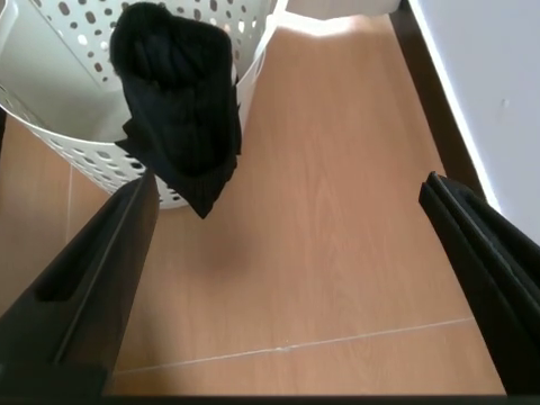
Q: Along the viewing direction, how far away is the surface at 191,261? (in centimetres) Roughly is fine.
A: roughly 69 cm
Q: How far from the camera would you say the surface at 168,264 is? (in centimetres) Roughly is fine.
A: roughly 68 cm
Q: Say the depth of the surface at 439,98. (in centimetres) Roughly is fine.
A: roughly 81 cm
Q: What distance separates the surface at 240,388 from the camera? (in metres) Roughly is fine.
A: roughly 0.60 m
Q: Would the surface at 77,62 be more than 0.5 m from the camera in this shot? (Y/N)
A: Y
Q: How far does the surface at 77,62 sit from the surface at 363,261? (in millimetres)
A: roughly 659 mm
